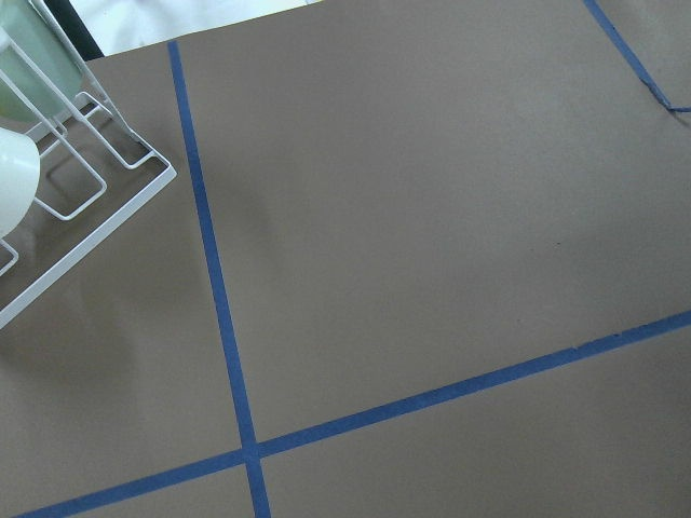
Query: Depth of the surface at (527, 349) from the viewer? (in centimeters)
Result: 35.5 centimeters
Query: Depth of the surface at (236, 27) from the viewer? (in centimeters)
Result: 49.5 centimeters
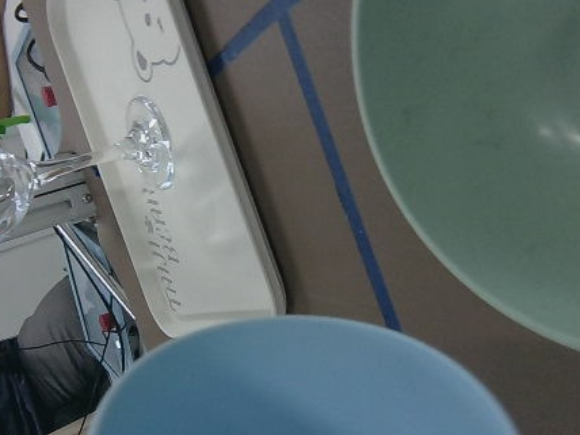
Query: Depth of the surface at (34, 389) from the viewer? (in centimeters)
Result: 143.8 centimeters
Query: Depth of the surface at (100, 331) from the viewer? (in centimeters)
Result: 108.1 centimeters
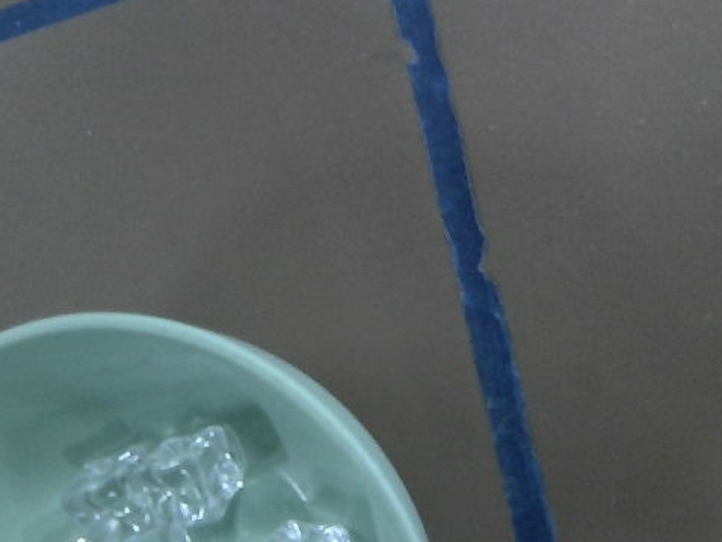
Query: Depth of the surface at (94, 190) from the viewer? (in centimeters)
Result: 20.0 centimeters
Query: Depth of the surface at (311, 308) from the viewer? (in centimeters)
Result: 18.5 centimeters
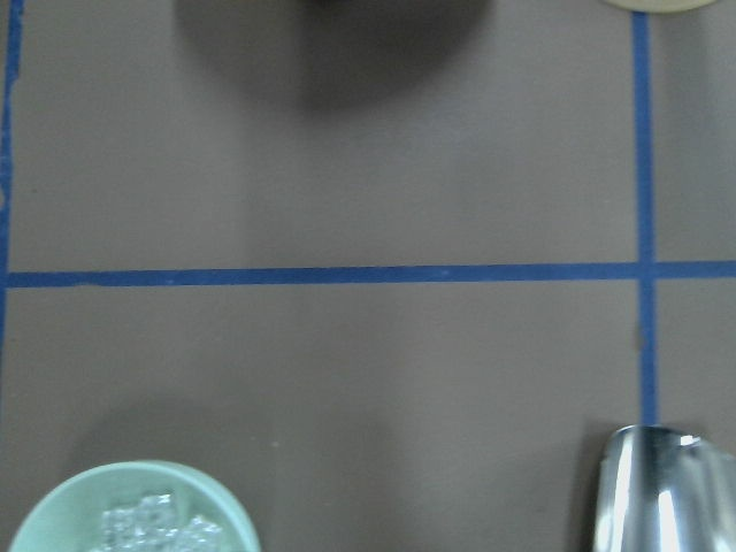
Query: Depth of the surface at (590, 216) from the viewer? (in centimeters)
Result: 32.1 centimeters
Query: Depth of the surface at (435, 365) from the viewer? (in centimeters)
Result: 32.0 centimeters
